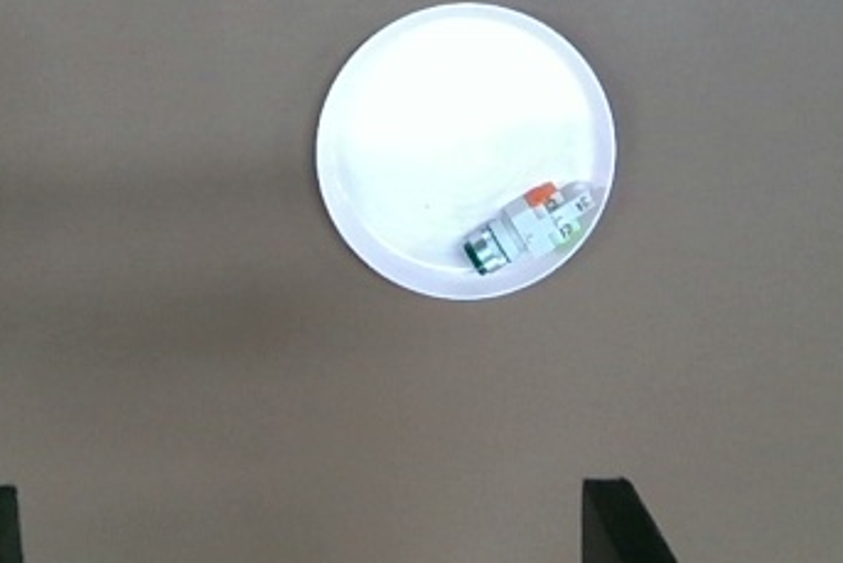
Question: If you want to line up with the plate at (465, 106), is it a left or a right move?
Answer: Right.

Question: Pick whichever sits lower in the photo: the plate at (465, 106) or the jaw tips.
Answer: The jaw tips.

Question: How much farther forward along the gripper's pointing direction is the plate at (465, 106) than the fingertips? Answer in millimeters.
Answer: 441 millimeters.

